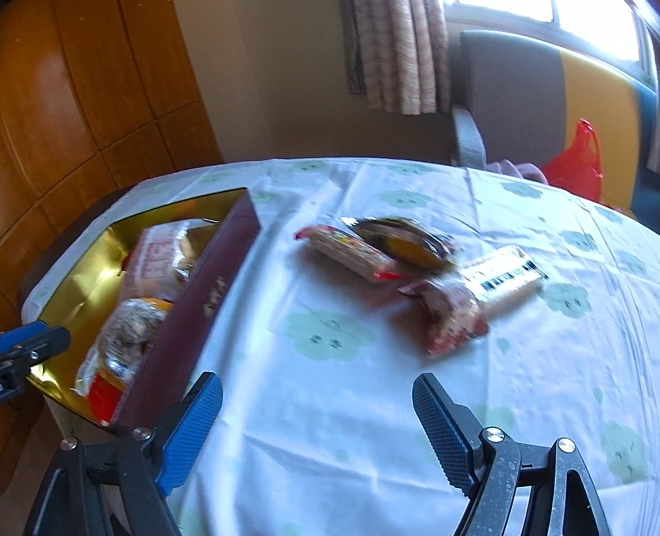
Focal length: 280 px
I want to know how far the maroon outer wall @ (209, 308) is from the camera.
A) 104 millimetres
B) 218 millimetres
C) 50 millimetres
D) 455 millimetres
B)
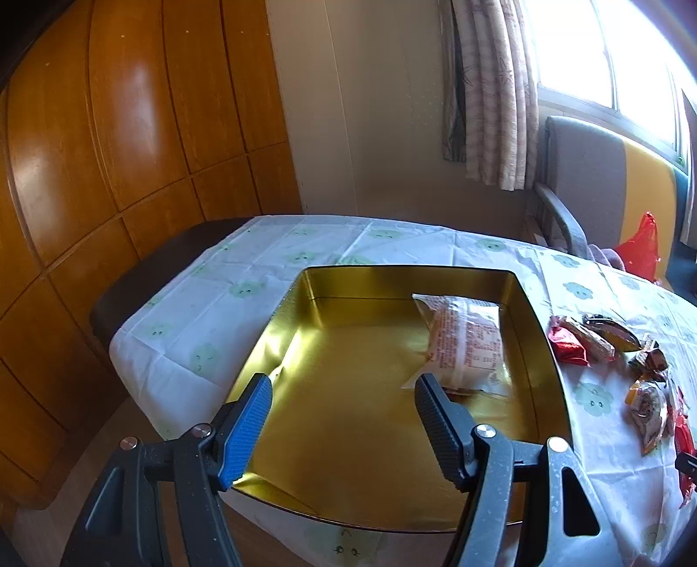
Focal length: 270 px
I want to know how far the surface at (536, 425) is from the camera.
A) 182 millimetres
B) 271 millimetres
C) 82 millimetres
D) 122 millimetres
A)
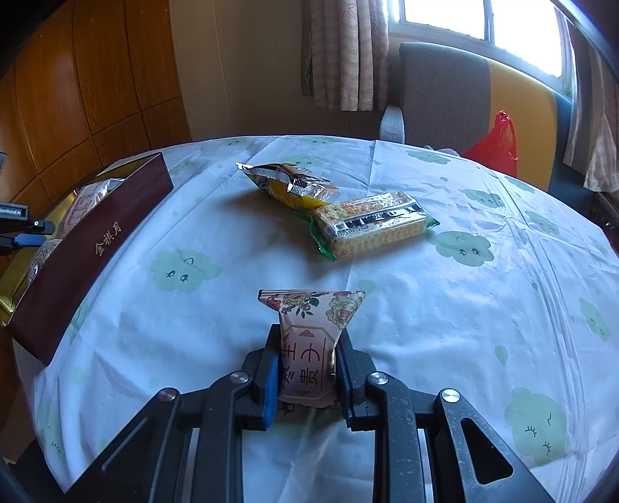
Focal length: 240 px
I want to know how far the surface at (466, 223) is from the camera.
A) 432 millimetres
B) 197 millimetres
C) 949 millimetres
B)
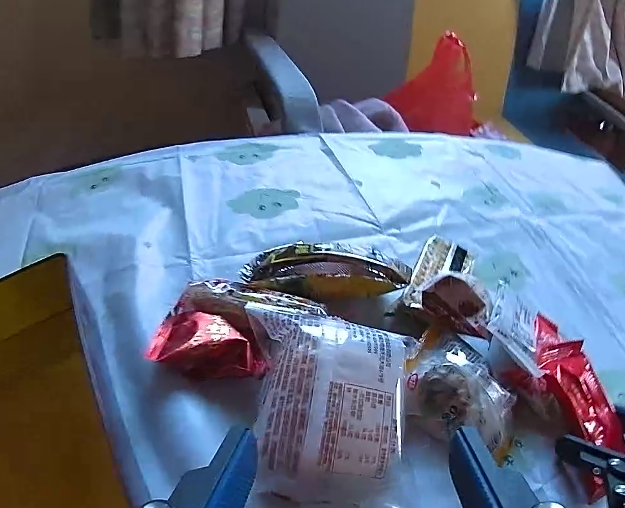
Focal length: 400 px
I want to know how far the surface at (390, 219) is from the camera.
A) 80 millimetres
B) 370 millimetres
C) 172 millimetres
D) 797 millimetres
B)
